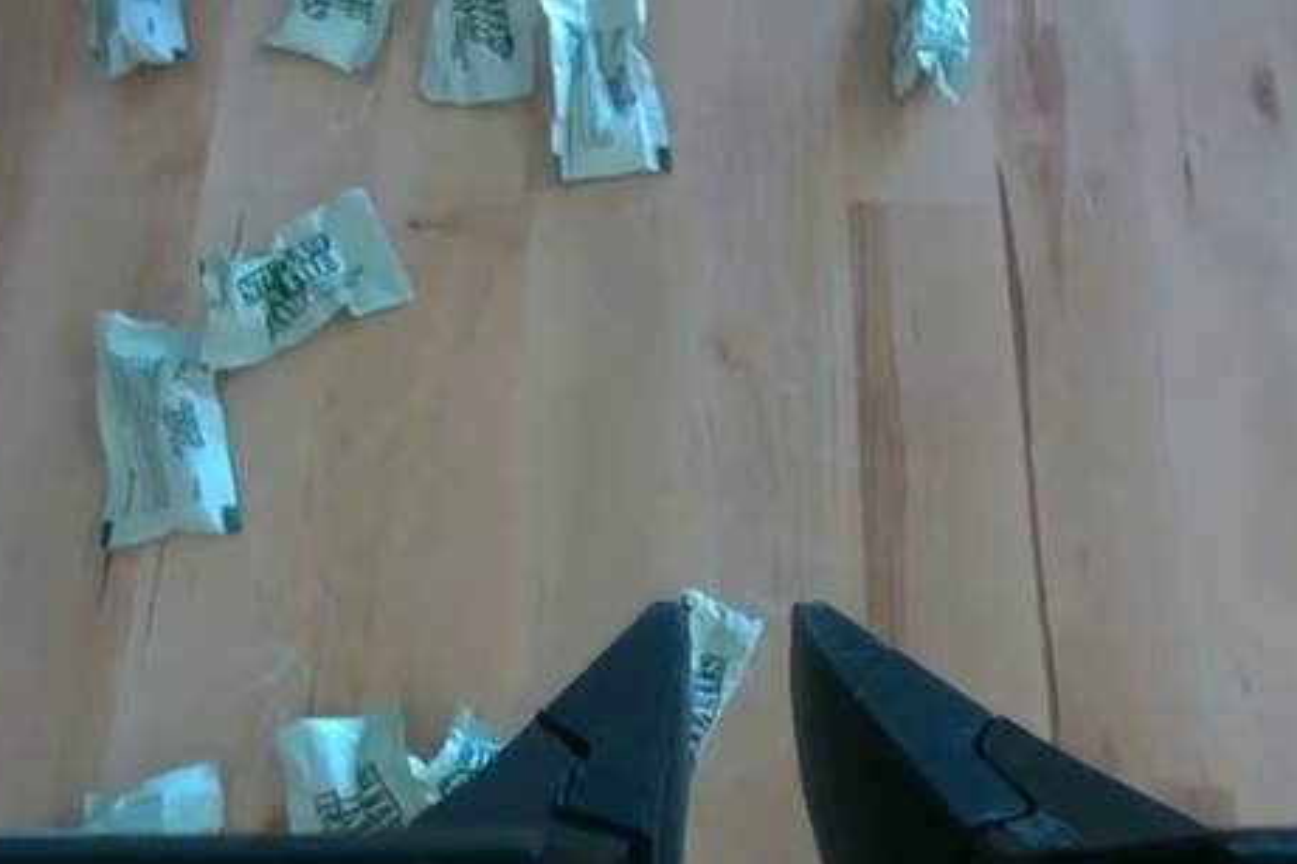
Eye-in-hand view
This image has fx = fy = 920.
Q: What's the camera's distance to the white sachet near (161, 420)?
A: 0.221 m
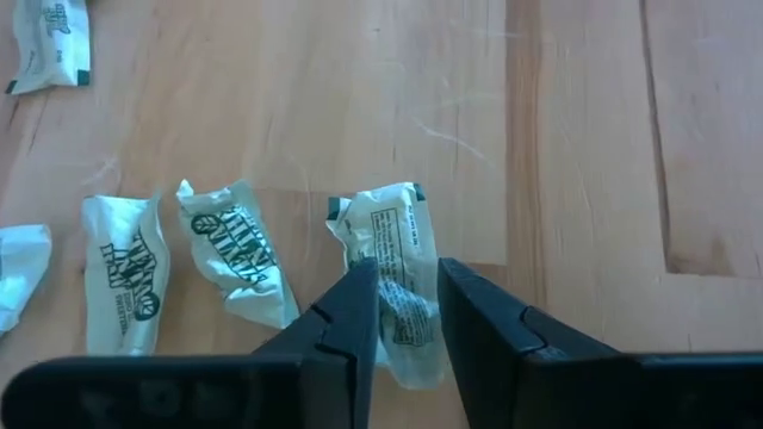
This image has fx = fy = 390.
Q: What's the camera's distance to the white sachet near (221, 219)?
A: 0.117 m
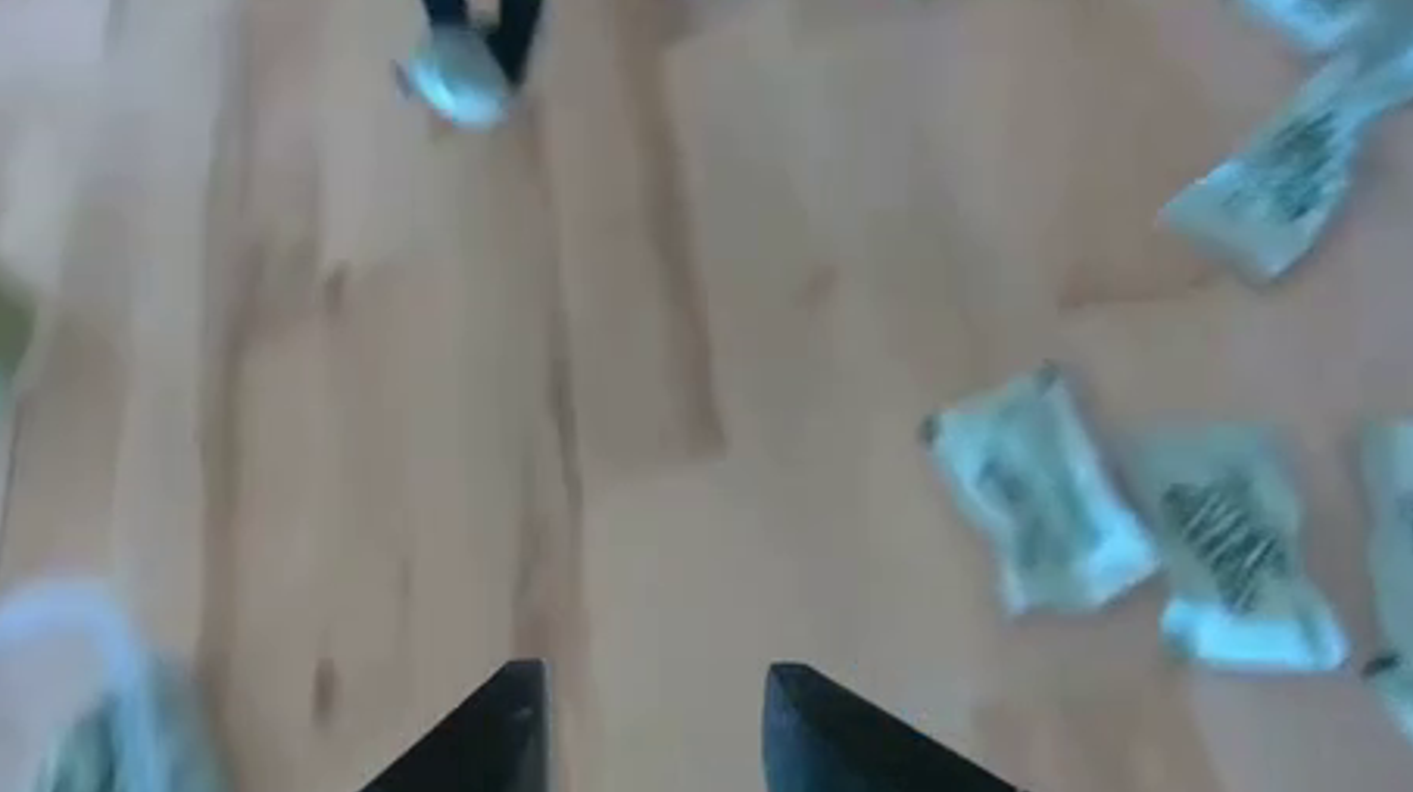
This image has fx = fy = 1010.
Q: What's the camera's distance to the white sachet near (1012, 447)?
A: 0.240 m
